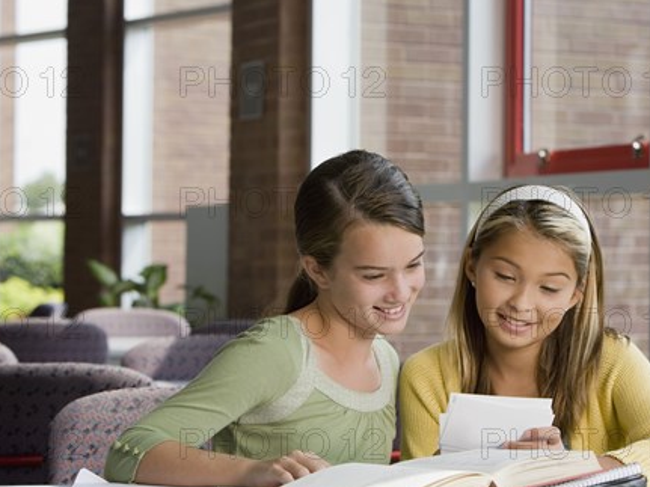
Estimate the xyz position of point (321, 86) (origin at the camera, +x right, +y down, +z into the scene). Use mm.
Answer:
(-13, -690, 9798)

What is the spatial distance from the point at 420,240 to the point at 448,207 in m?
5.60

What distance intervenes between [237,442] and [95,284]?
10.0 m

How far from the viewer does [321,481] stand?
256 centimetres

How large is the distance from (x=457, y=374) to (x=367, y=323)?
1.06ft

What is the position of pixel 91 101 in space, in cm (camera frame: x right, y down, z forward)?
(-140, -85, 1334)

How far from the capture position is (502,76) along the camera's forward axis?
8503 mm

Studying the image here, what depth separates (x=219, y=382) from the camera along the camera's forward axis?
3097 mm

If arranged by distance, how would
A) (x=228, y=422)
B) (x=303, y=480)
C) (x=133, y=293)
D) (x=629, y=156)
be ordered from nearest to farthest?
(x=303, y=480) < (x=228, y=422) < (x=629, y=156) < (x=133, y=293)

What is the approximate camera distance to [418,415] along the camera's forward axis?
348 cm

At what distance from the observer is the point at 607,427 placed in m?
3.47

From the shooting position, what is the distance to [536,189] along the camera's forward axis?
11.5 ft

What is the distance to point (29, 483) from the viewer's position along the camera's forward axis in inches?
184

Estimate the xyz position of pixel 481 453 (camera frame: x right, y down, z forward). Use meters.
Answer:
(0.19, 0.26, 2.77)

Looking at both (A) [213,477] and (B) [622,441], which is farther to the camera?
(B) [622,441]

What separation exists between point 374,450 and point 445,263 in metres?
5.58

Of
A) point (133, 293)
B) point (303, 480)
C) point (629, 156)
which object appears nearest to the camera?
point (303, 480)

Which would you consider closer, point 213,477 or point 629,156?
point 213,477

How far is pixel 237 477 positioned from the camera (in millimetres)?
2797

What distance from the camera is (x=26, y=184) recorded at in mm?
17116

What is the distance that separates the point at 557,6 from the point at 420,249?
16.1 feet

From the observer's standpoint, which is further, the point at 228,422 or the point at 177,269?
the point at 177,269

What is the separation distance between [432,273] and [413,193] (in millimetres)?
5613
